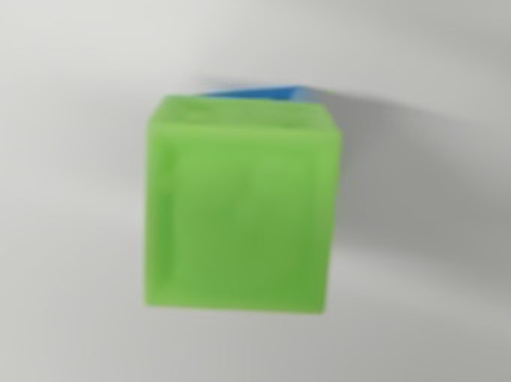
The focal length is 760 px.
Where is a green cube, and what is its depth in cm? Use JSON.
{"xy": [242, 171], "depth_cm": 20.7}
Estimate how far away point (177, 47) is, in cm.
30.2
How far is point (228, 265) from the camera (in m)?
0.215
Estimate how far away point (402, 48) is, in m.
0.302
